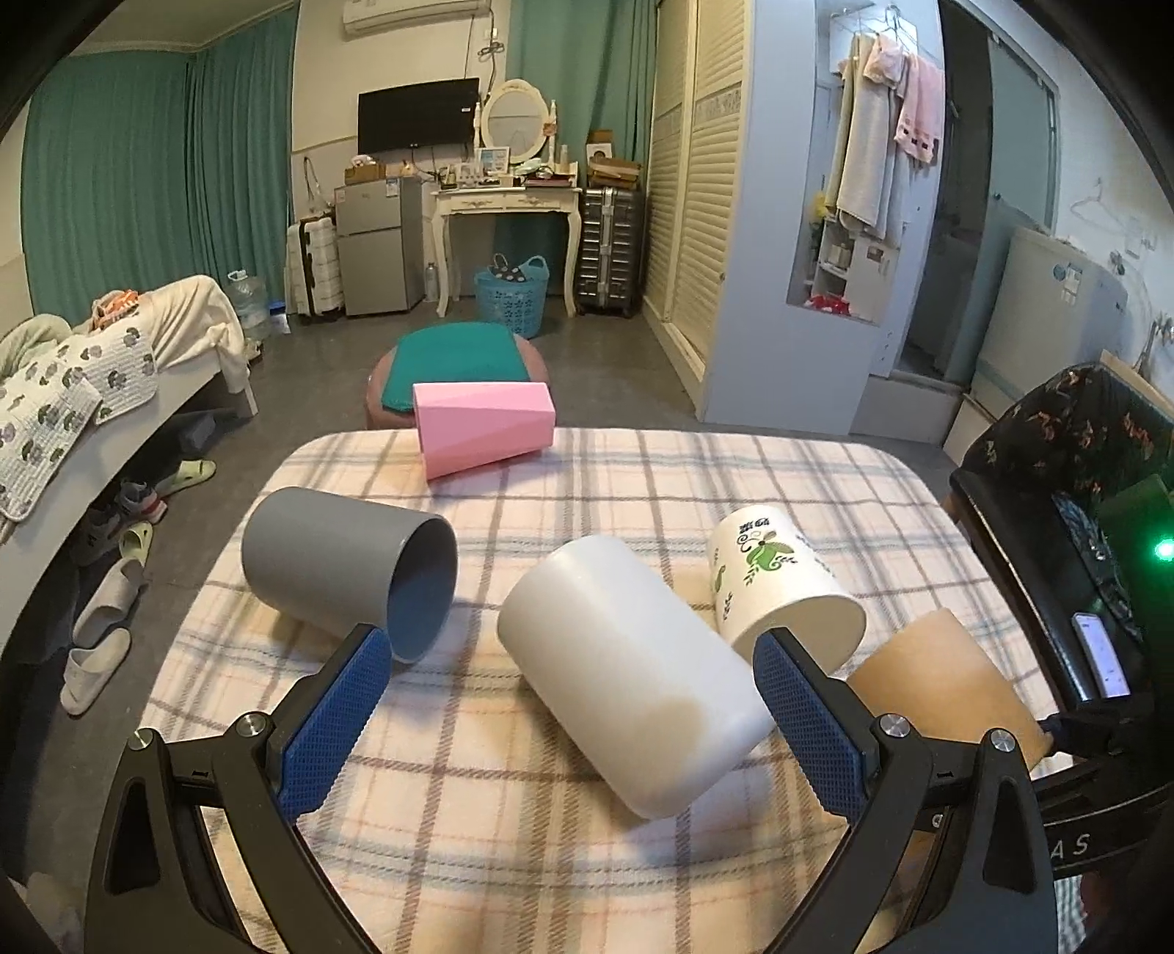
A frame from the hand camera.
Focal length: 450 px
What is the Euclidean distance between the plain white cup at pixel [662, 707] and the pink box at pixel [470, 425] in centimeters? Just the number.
22.6
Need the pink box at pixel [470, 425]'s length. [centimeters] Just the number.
9.6
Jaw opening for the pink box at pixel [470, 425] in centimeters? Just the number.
5.8
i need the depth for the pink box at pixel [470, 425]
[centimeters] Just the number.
29.9
